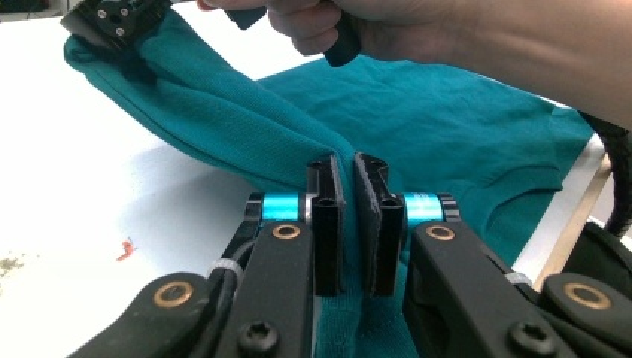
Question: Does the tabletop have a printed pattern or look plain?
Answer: The tabletop looks plain white, with a few small marks or bits on it.

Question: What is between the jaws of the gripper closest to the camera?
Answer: a fold of teal cloth

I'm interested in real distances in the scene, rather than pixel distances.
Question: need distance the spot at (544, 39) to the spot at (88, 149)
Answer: A string stretched from the spot at (544, 39) to the spot at (88, 149) would measure 278 millimeters.

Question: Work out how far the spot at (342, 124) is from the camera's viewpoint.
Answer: From the viewpoint of this photo, the spot at (342, 124) is 239 millimeters away.

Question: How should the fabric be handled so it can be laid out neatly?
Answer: Hold it by its edges and pull it gently taut to smooth out the folds before laying it down.

